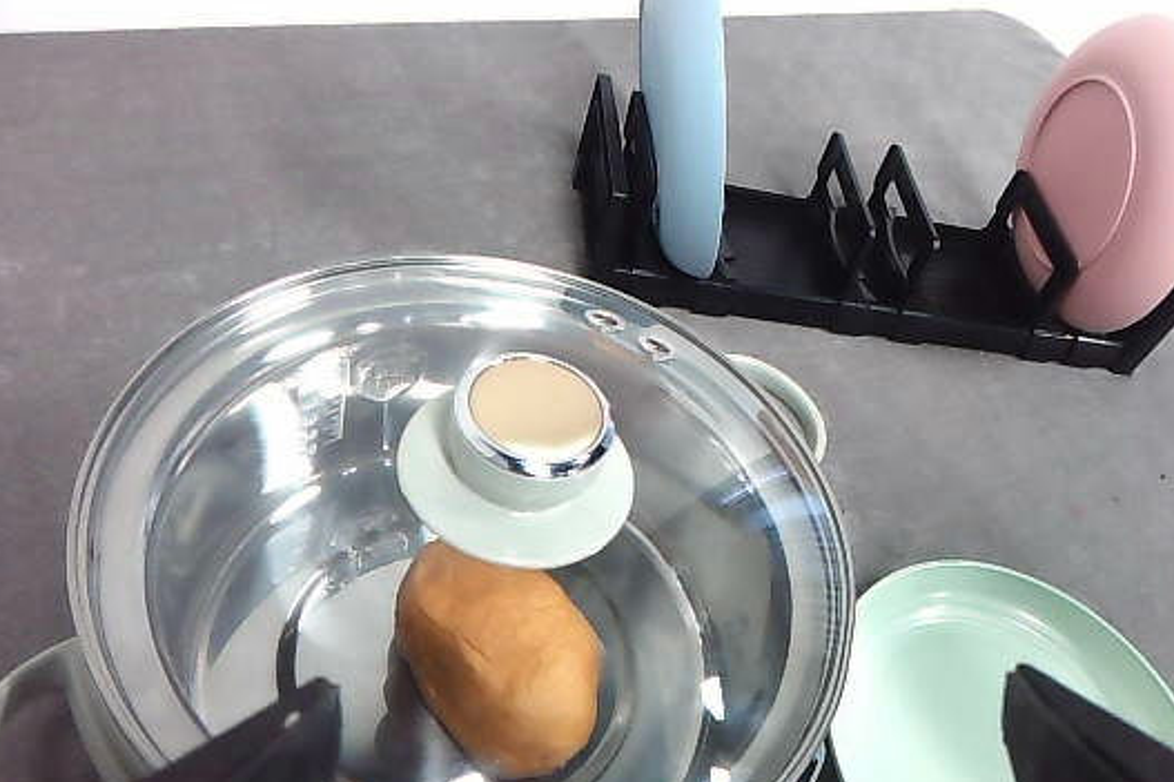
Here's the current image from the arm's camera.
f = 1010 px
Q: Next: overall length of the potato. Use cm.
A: It's 8.9cm long.
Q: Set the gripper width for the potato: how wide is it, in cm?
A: I'd say 6.3cm.
